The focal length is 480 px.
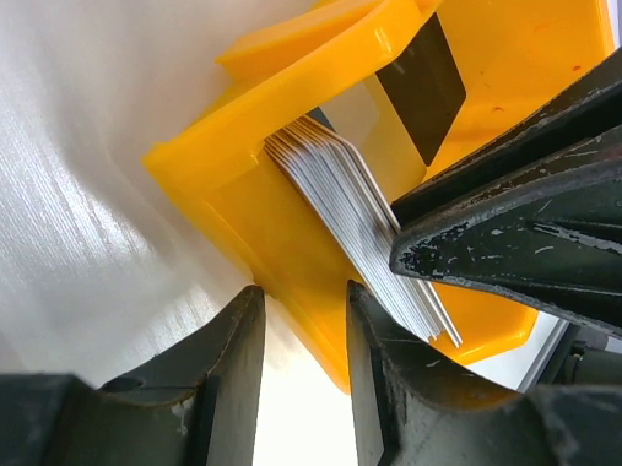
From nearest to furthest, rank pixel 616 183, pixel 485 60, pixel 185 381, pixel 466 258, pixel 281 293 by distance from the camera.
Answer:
pixel 185 381 < pixel 616 183 < pixel 466 258 < pixel 281 293 < pixel 485 60

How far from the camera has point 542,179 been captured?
0.10 meters

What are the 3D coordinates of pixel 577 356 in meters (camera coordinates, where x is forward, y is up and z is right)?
(0.406, -0.104, 0.225)

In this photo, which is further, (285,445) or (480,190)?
(285,445)

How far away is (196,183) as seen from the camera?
0.400 feet

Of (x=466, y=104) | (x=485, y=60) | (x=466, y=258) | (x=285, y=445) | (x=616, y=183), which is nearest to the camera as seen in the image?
(x=616, y=183)

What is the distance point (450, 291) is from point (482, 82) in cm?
13.5

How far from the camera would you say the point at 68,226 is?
0.13 metres

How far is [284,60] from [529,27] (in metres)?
0.14

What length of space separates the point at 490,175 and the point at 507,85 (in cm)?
15.6

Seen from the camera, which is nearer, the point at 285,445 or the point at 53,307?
the point at 53,307

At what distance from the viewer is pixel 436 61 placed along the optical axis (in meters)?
0.25

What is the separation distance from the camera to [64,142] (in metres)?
0.13

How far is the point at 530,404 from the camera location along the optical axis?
3.3 centimetres

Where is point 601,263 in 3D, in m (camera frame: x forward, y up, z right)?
(0.112, -0.007, 0.068)

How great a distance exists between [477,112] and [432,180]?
153 millimetres

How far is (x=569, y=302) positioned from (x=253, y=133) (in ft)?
0.29

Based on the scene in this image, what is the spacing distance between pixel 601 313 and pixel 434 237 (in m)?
0.04

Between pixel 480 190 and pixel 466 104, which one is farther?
pixel 466 104

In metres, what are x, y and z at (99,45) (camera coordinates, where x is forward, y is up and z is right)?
(0.132, 0.052, -0.059)

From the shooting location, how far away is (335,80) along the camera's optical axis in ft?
0.36

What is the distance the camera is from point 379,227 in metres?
0.13

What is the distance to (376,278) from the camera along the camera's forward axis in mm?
143
